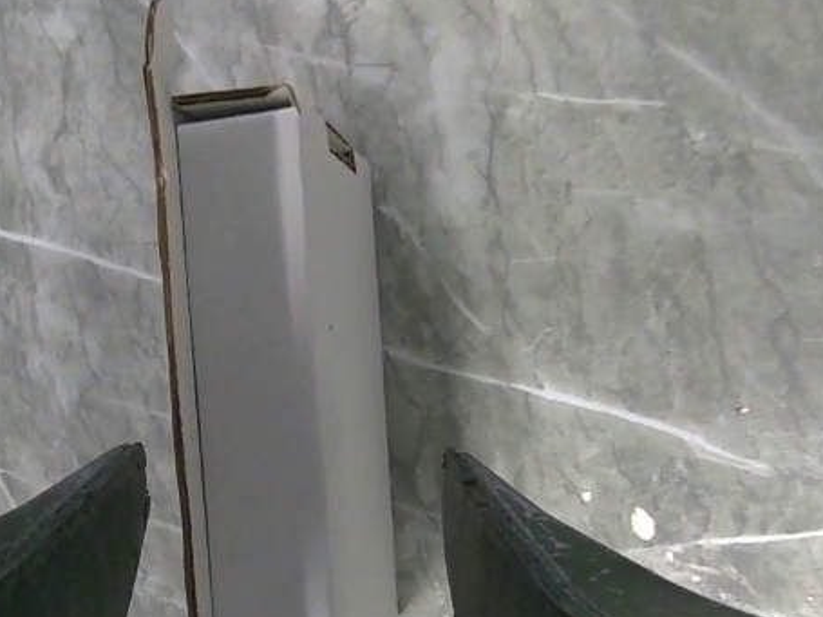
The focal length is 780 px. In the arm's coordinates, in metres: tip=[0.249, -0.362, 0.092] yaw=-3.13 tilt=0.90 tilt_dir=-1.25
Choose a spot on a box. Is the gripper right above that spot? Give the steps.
Box: at (264, 201)
Going straight down, the gripper lands at: (291, 461)
Gap right in the picture ≈ -0.004 m
Gap up in the picture ≈ 0.049 m
Picture right, in the arm's axes = (cos(yaw), sin(yaw)) = (cos(-3.13), sin(-3.13)) = (-1.000, -0.012)
Picture up, in the arm's axes = (-sin(yaw), cos(yaw)) = (0.012, -1.000)
Move = gap right · picture right + gap up · picture up = -0.004 · (-1.000, -0.012) + 0.049 · (0.012, -1.000) = (0.005, -0.049) m
Goal = tip + move = (0.249, -0.362) + (0.005, -0.049) = (0.254, -0.411) m
Length of the move = √(0.005² + (-0.049)²) = 0.049 m
Lined up (within 0.02 m)? 0.049 ≥ 0.02, so no
